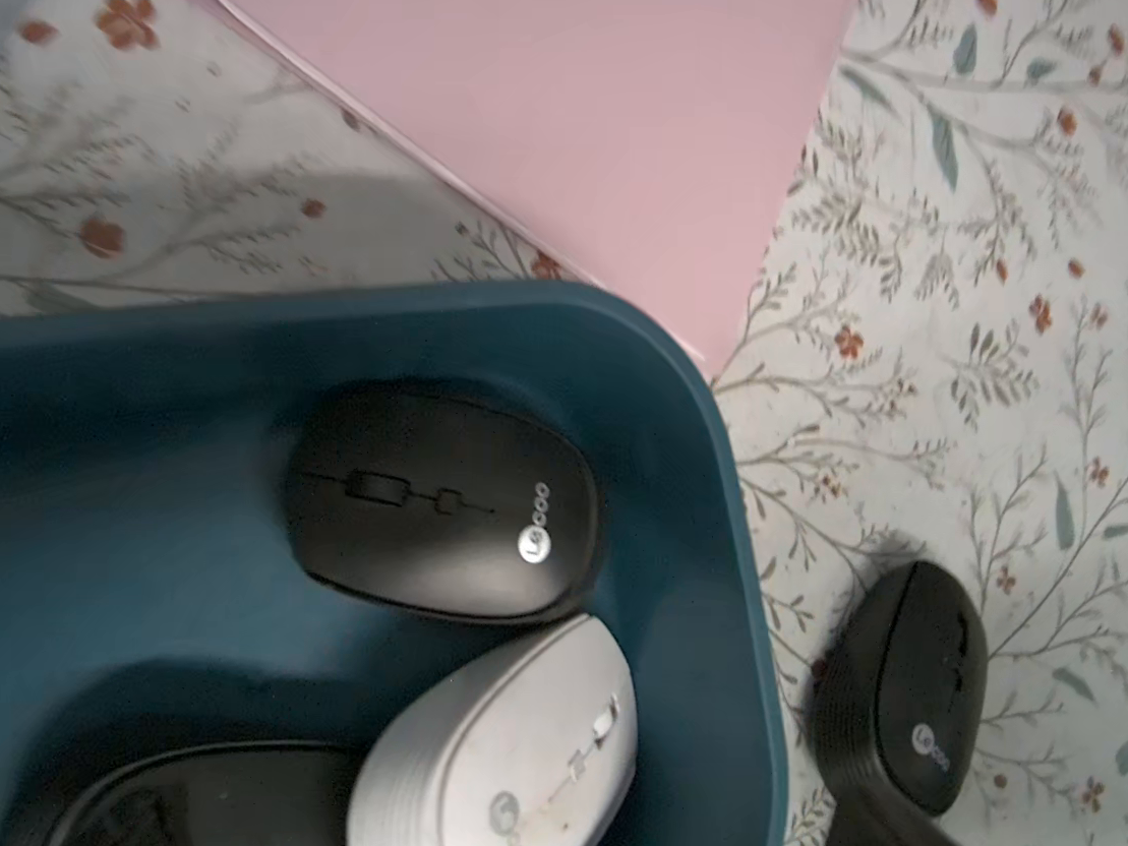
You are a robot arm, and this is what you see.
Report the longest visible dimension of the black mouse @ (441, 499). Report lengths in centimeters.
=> 8.8 cm.
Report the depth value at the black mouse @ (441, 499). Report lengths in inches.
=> 7.2 in.
